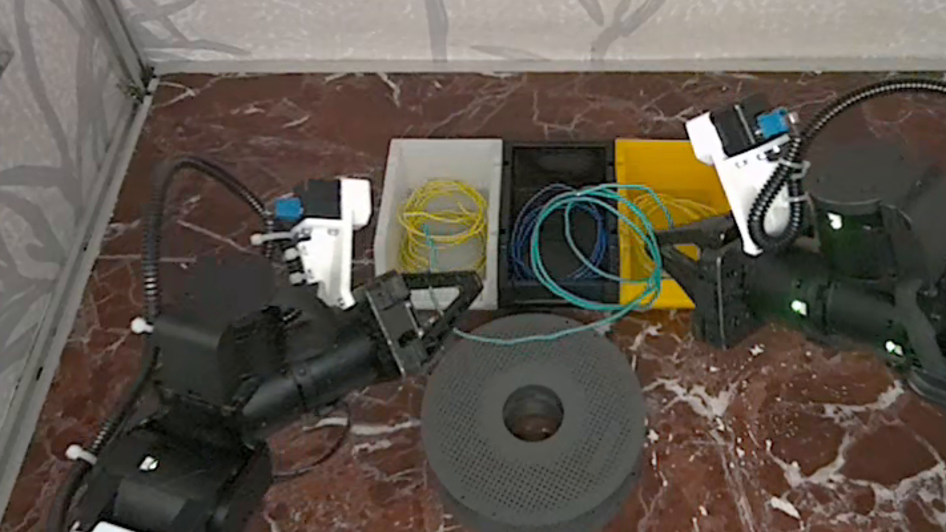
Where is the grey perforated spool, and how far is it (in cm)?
(534, 426), 92.7 cm
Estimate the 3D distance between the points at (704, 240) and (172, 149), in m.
0.770
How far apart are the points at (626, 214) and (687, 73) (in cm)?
30.1
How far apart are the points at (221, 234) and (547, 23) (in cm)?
46.5
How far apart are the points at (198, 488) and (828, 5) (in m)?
0.943
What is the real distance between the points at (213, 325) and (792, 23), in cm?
89.4
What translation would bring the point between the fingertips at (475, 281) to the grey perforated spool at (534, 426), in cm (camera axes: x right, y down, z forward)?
3.7, 16.5, 21.2
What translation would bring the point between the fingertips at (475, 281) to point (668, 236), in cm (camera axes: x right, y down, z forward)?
13.5, -3.7, -5.2
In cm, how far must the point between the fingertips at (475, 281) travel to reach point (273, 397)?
17.2
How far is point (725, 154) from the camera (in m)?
0.596
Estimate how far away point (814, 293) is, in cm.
56.9
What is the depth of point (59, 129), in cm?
111.6
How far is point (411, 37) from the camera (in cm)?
125.4
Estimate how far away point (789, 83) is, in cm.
123.4
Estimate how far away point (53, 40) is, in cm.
110.3
